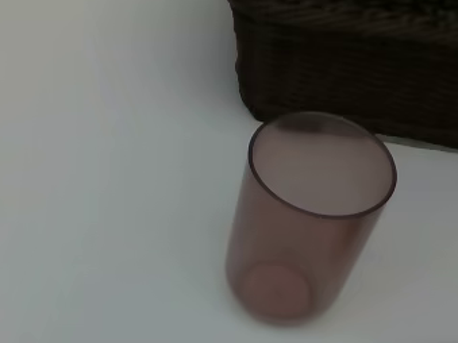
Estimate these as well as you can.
sensor-to-mauve cup distance:
40.5 centimeters
the mauve cup max extent:
10.7 centimeters
true width of the mauve cup:
6.1 centimeters
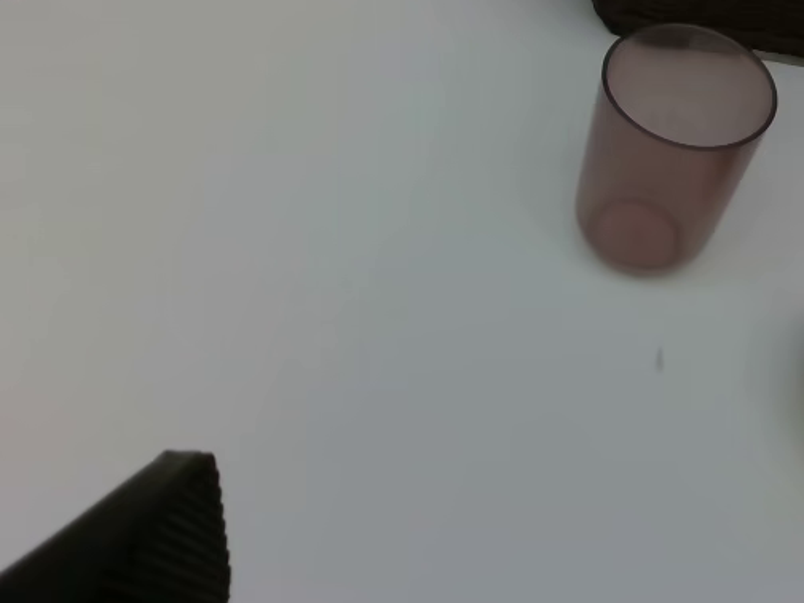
sensor-to-mauve cup distance:
40.4 centimeters
